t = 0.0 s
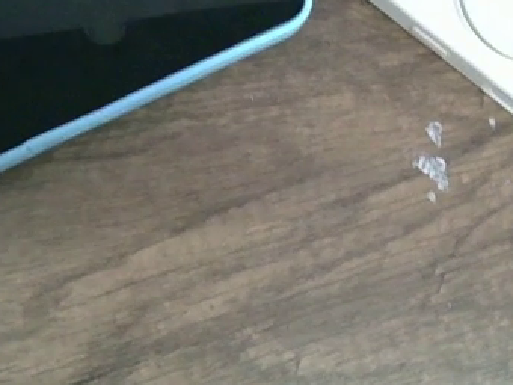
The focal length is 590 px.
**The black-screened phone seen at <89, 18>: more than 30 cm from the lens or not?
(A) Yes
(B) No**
B

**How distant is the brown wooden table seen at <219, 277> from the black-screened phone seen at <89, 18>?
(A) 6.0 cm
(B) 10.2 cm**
B

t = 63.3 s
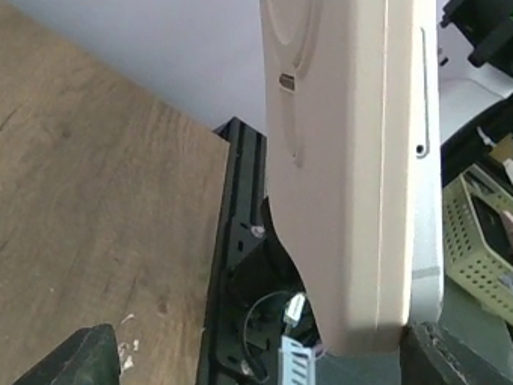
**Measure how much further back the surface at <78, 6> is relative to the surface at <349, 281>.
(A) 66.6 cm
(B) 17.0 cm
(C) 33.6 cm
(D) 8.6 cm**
A

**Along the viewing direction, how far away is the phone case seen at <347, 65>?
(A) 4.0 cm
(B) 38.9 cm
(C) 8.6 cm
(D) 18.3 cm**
C

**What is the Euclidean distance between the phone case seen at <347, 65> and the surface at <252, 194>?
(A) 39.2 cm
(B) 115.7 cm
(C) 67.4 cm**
C

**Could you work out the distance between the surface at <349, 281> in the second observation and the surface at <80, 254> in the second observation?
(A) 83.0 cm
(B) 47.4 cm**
B

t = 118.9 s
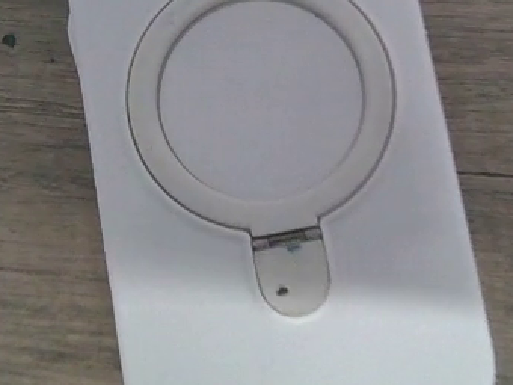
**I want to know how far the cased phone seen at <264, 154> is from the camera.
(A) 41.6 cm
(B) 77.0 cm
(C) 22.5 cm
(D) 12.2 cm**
D

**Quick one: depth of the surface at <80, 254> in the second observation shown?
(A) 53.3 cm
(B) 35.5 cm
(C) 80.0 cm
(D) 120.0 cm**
A

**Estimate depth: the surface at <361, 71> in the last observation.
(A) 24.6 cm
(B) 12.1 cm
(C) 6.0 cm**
B

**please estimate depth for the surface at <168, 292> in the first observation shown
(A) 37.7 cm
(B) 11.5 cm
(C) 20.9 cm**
C

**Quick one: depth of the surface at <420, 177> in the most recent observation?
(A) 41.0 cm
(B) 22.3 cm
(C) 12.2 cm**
C

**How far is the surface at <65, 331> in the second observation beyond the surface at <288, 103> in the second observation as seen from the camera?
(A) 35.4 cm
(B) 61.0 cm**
A

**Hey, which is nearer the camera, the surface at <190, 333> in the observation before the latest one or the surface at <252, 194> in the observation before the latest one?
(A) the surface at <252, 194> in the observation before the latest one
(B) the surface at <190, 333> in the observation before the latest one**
B

